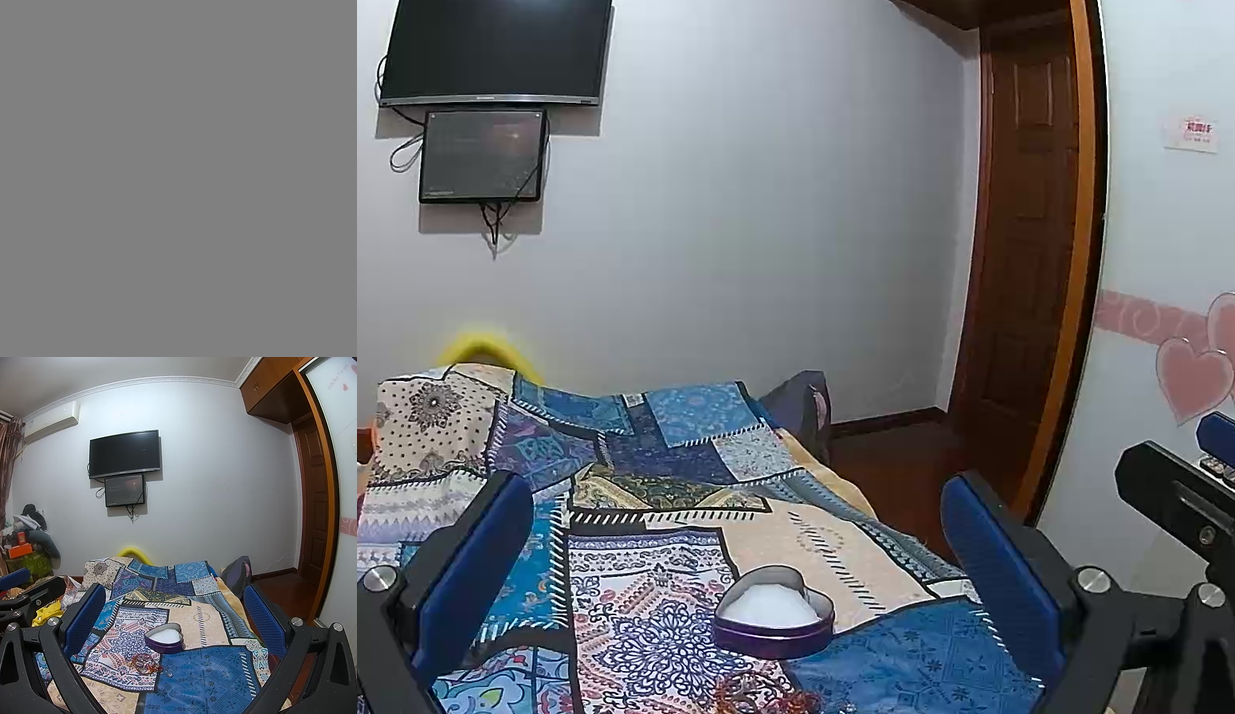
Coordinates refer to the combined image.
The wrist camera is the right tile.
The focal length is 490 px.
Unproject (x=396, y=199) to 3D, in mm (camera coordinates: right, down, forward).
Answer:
(-1207, -480, 1069)

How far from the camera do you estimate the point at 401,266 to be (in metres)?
1.13

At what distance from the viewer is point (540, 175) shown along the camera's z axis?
4.102ft

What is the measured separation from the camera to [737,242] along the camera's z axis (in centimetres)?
170.4

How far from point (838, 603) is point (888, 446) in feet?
6.01

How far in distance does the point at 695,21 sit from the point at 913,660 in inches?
71.39

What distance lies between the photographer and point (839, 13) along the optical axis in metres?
1.65

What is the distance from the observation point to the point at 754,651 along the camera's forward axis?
0.35 meters

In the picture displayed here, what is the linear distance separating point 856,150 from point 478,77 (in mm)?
1422

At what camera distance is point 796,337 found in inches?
76.19

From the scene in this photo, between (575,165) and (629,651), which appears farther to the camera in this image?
(575,165)

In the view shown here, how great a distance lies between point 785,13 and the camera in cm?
153.9

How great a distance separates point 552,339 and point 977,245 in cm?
188.3

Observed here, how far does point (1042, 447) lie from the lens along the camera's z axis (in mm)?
1257

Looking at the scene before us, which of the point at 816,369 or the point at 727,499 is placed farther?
the point at 816,369

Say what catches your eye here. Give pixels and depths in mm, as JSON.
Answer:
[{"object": "patchwork bedspread", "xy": [656, 538], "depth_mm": 480}, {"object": "purple heart-shaped tin", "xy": [775, 614], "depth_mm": 385}, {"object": "TV", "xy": [495, 40], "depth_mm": 1031}]

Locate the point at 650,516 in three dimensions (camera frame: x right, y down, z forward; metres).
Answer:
(-0.157, 0.177, 0.503)

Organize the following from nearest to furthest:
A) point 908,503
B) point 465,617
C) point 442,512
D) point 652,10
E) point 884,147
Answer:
point 465,617, point 442,512, point 652,10, point 908,503, point 884,147
